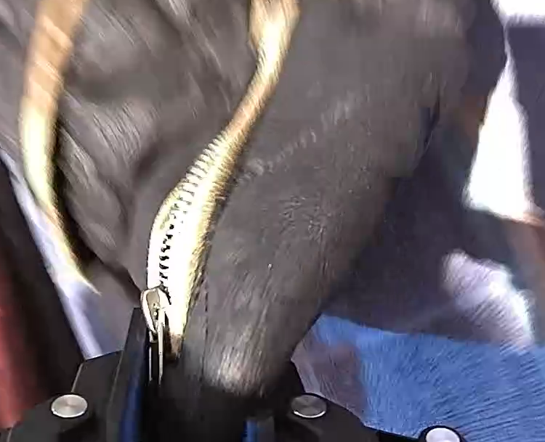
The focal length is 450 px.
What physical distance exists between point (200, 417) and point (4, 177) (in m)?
0.395

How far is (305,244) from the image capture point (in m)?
0.088

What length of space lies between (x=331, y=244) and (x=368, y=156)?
0.069 feet

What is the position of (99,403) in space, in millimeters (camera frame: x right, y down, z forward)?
(-32, 36, 77)

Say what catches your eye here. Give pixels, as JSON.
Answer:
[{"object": "zipper", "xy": [186, 230]}, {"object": "jacket", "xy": [259, 25]}]

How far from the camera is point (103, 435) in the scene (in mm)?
69

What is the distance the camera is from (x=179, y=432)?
0.086 m

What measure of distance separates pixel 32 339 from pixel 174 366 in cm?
36.3

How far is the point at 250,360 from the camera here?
0.274 ft

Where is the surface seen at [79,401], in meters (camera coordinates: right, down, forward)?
(-0.035, 0.035, 0.073)

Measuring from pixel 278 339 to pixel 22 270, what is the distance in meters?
0.381

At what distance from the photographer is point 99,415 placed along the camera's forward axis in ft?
0.242

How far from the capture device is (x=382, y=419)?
0.606ft

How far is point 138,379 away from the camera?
8.3 centimetres

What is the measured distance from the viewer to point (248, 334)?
84 mm
